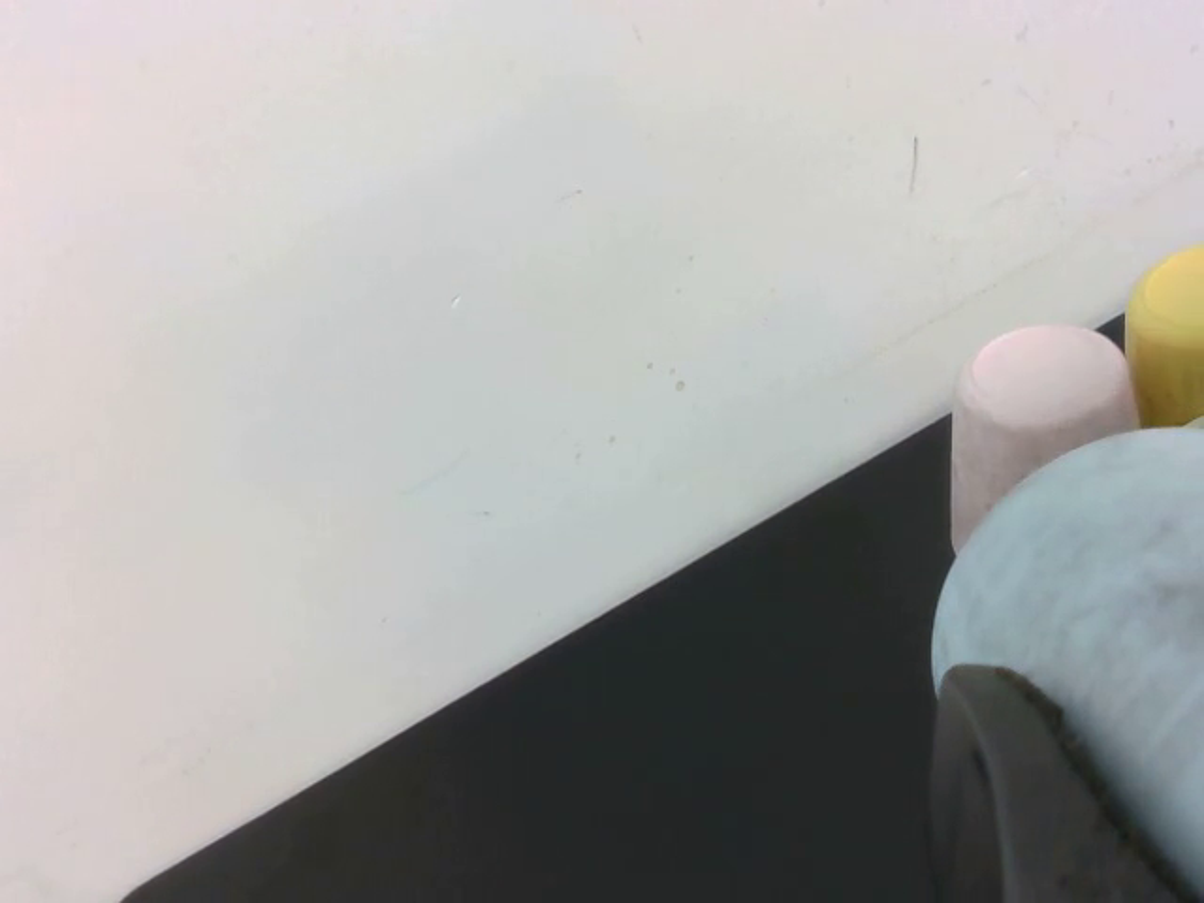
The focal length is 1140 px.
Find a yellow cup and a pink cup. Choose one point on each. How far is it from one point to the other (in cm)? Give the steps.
Yellow cup: pixel (1171, 330), depth ≈ 42.7 cm
Pink cup: pixel (1035, 424), depth ≈ 42.2 cm
Difference across the image ≈ 6.2 cm
Depth difference = 42.7 − 42.2 = 0.5 cm
Distance = √(difference across the image² + depth difference²) = √(6.2² + 0.5²) = 6.2 cm
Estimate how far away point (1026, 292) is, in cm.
64.8
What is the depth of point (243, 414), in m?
0.507
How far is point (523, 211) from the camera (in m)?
0.515
